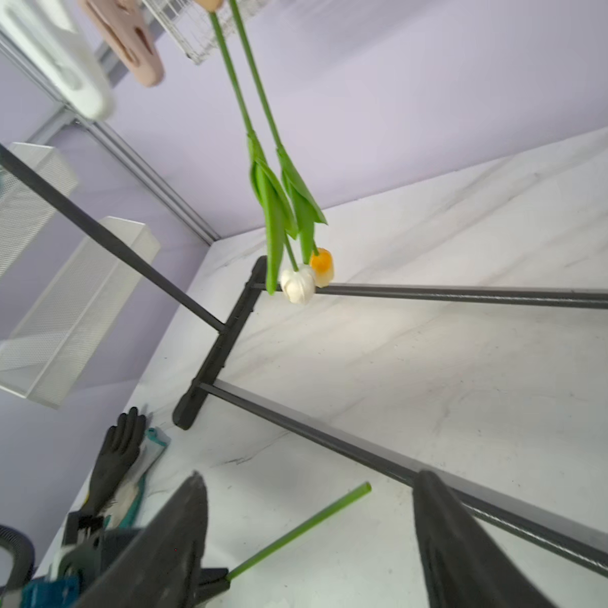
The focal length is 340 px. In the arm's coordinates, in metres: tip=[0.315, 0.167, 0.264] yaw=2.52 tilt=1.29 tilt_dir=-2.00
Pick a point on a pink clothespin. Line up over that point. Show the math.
Pink clothespin: pixel (138, 43)
Where the gripper would land: (503, 592)
Offset right in the image ≈ -0.036 m
Offset up in the image ≈ 0.174 m
Image right, in the arm's axes = (cos(yaw), sin(yaw)) = (cos(2.52), sin(2.52)) = (-0.813, 0.582)
Image up, in the arm's axes = (-sin(yaw), cos(yaw)) = (-0.582, -0.813)
Move = offset right × image right + offset up × image up = -0.036 × (-0.813, 0.582) + 0.174 × (-0.582, -0.813) = (-0.072, -0.162) m
Target = tip + move = (0.315, 0.167) + (-0.072, -0.162) = (0.243, 0.005) m
Distance to move = √((-0.072)² + (-0.162)²) = 0.177 m
Lined up before moving (within 0.02 m)? 0.177 ≥ 0.02, so no
